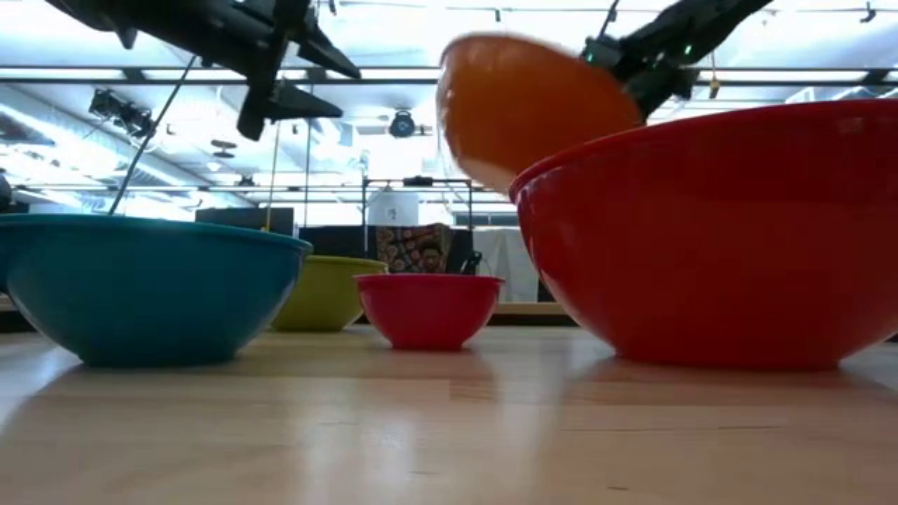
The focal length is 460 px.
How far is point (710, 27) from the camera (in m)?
0.526
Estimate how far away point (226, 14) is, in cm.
43.1
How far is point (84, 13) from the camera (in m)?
0.418
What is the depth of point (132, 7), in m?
0.402
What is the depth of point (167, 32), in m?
0.421
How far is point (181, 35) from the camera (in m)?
0.424
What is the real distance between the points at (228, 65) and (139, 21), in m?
0.076
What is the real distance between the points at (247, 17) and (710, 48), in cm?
53.0
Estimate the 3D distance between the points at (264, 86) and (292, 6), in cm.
10.2
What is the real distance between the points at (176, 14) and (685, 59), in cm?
56.3
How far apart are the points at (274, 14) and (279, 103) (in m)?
0.097
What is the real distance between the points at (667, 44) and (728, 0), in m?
0.071
